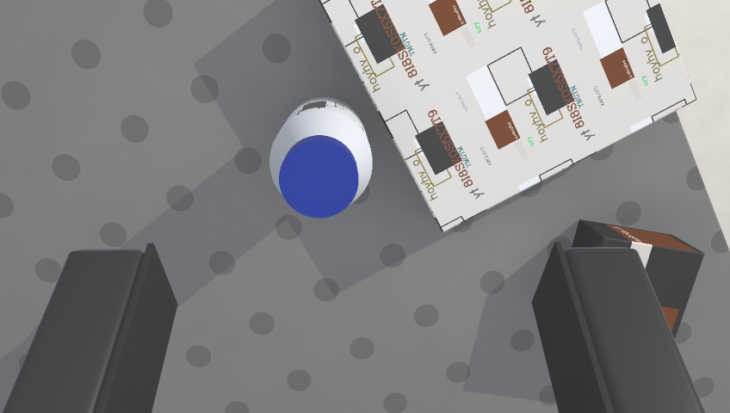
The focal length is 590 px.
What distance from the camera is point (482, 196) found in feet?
0.977

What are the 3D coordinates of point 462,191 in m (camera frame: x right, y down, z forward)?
(0.049, -0.008, 0.297)

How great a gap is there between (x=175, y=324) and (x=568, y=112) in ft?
0.813

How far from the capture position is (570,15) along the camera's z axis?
0.906 ft

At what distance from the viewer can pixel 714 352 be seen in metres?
0.367

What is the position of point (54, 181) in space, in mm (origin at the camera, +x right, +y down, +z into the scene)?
(-169, -14, 320)

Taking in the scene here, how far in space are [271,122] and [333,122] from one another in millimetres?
86

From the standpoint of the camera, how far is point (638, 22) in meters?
0.279

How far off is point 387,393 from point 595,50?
0.752 feet

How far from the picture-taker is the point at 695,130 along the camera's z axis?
3.259ft

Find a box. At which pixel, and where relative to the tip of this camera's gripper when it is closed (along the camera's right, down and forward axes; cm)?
(508,86), offset (7.1, -7.0, 17.5)

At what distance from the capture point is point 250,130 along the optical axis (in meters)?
0.318

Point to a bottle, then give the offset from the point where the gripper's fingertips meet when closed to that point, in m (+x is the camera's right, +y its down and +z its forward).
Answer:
(321, 157), offset (-0.014, -0.031, 0.110)

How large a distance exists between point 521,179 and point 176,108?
0.604ft

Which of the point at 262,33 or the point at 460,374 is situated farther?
the point at 460,374

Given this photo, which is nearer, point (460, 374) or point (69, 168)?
point (69, 168)

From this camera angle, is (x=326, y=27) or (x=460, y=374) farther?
(x=460, y=374)

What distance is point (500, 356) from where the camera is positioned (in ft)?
1.185

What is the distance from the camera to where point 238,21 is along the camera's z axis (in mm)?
303
